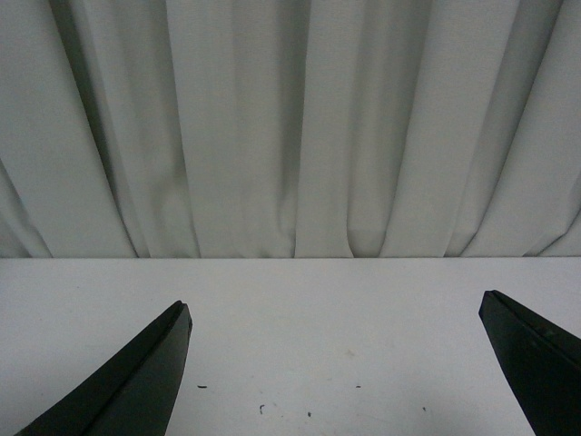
Question: How far is the white table near 300,337 from where the picture was taken in mm? Roughly is fine. Leave out the unit.
Answer: 412

Question: How far is the spot at 445,182 from where the picture was taken in mm? Roughly is fine. Leave out the unit.
Answer: 435

Question: How far is the spot at 83,255 from where the picture was taken in mm? Roughly is fine. Leave out the unit.
Answer: 540

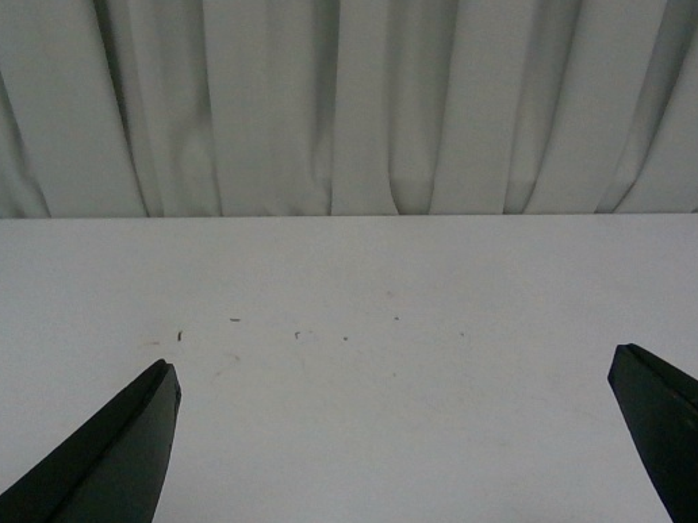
Question: How far is the white tabletop near 328,385 from where the picture was taken in mm? Roughly is fine. Leave out the unit.
Answer: 443

Question: How far is the spot at 556,519 from where the picture was taken in mm? Roughly is fine. Leave out the unit.
Answer: 349

Question: How far is the spot at 163,473 from where the picture was taken in mm? Roughly is fine. Leave out the unit.
Answer: 96

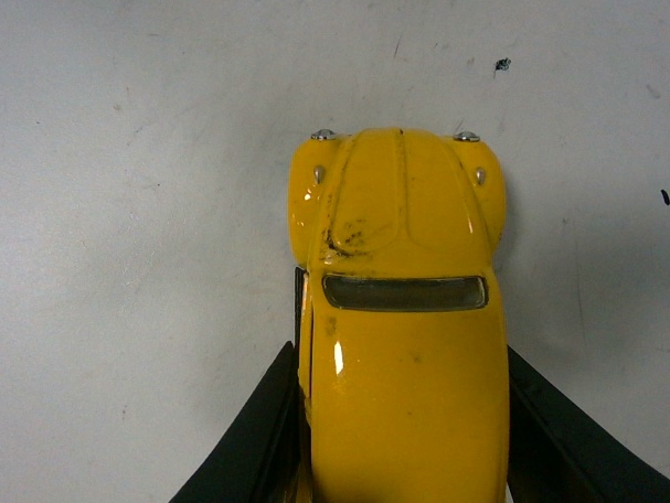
Question: How far is the spot at 188,82 from where the picture was taken in mm? Roughly is fine. Leave out the unit.
Answer: 110

Question: How far is the toy near 401,317 from where the picture was taken in mm? Roughly is fine. Leave out the unit.
Answer: 76

Question: How far is the spot at 306,59 from where the picture was taken in mm? Roughly is fine. Leave out the unit.
Answer: 111

